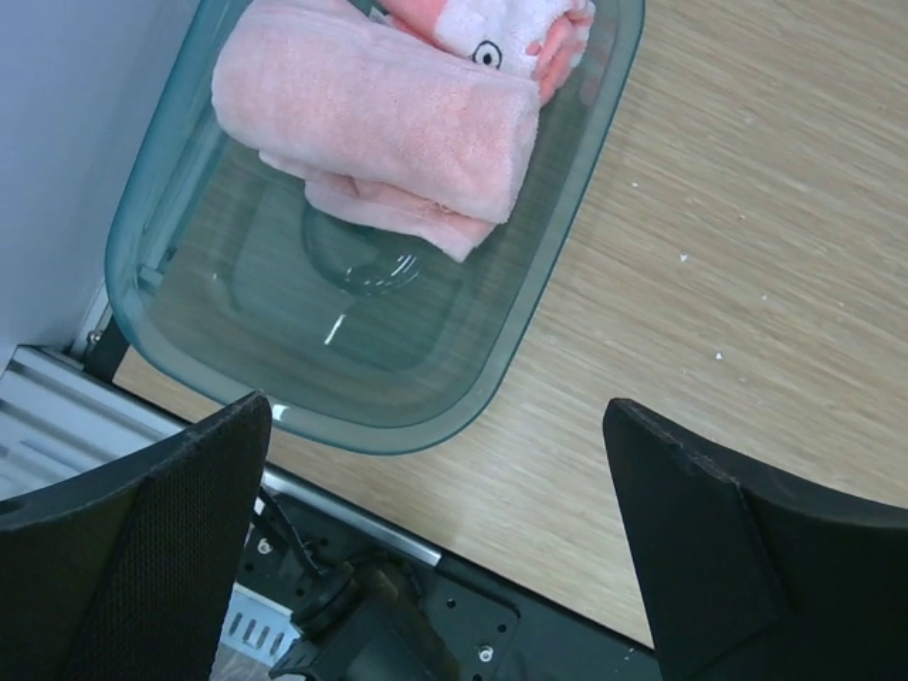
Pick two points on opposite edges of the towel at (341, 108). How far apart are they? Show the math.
Physical size ~ 19.0 cm
Opposite edges: (219, 55), (519, 187)
Size in pixels = sqrt((519 - 219)**2 + (187 - 55)**2) = 328 px
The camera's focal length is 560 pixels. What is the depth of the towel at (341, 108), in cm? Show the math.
Distance = focal length * physical size / size in pixels = 560 * 19.0 / 328 = 32.4 cm
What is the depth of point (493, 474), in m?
0.403
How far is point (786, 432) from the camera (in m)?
0.401
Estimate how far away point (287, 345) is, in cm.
40.5
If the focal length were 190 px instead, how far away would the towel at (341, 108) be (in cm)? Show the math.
Distance = focal length * physical size / size in pixels = 190 * 19.0 / 328 = 11.0 cm
